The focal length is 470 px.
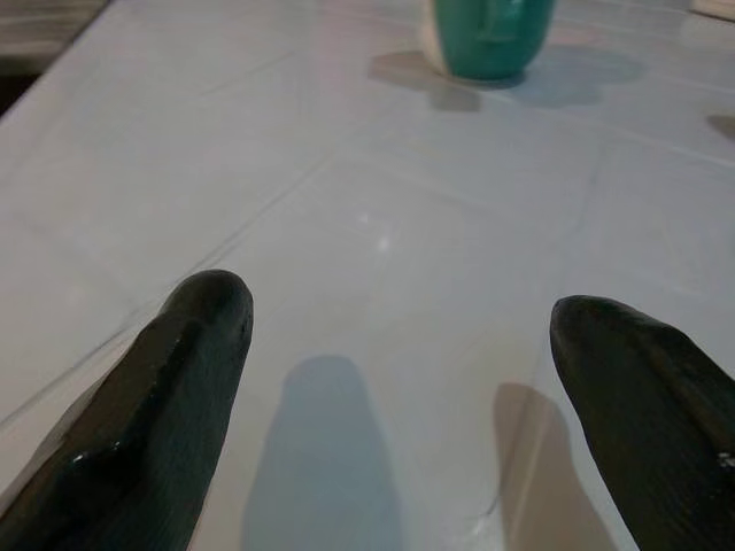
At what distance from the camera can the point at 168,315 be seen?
0.253 ft

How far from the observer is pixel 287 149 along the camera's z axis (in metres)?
0.200

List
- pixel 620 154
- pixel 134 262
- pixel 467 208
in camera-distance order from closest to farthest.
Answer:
pixel 134 262 → pixel 467 208 → pixel 620 154

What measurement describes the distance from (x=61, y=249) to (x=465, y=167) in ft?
0.489

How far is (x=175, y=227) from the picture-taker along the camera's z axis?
159 millimetres

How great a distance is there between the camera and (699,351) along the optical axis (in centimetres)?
7.1

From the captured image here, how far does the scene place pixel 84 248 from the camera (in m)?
0.150

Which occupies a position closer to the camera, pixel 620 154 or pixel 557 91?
pixel 620 154

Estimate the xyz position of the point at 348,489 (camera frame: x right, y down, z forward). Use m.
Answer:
(-0.004, 0.045, 0.096)

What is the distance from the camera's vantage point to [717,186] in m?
0.183

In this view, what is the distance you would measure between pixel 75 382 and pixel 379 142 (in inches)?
5.74

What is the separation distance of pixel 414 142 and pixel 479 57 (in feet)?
0.292

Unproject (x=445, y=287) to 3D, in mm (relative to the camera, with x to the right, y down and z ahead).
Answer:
(22, 4, 139)

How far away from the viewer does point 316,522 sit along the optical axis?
0.091 m

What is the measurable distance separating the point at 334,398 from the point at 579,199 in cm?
12.3

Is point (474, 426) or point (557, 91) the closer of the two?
point (474, 426)

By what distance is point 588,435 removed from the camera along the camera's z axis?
95mm

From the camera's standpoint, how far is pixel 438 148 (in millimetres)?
202

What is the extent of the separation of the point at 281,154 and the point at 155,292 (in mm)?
86

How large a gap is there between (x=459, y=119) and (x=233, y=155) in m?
0.106

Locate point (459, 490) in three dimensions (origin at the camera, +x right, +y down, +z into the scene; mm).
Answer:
(19, 45, 97)

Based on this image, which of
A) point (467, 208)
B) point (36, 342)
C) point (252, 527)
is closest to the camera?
point (252, 527)
